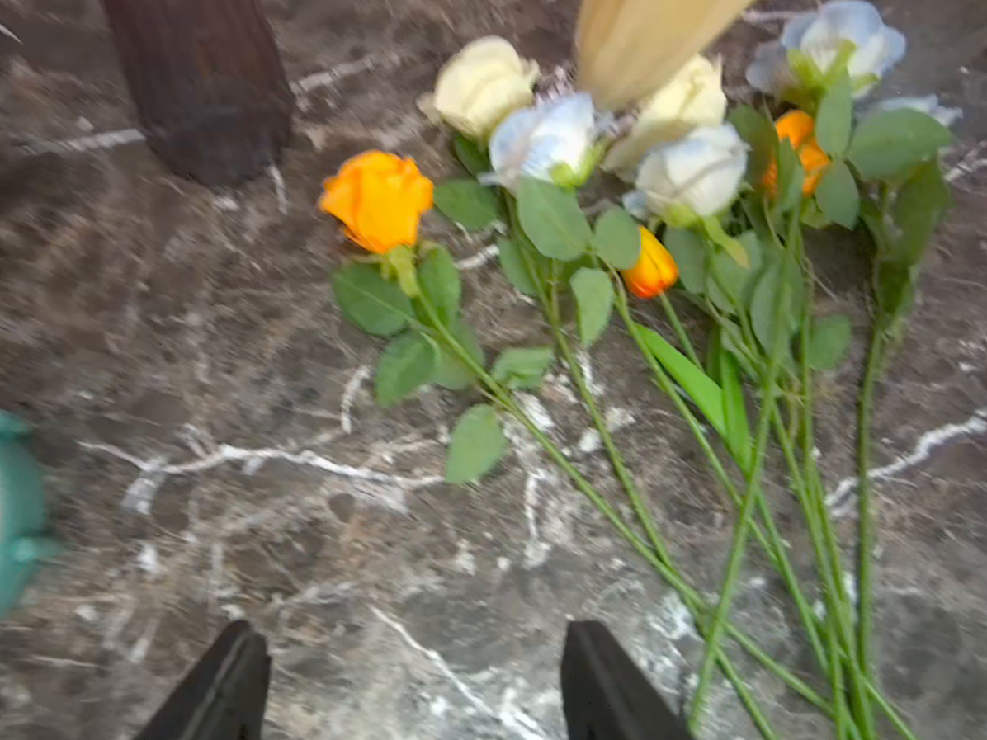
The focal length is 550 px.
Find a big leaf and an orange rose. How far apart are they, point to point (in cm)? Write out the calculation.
Big leaf: at (375, 303), depth ≈ 36.8 cm
Orange rose: at (380, 193), depth ≈ 34.4 cm
Difference across the image ≈ 6.3 cm
Depth difference = 36.8 − 34.4 = 2.4 cm
Straight-line distance = √(difference across the image² + depth difference²) = √(6.3² + 2.4²) = 6.7 cm
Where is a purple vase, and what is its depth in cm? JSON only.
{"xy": [194, 38], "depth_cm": 27.6}
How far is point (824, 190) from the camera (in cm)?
38.5
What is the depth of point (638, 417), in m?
0.375
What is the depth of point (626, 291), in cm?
40.0
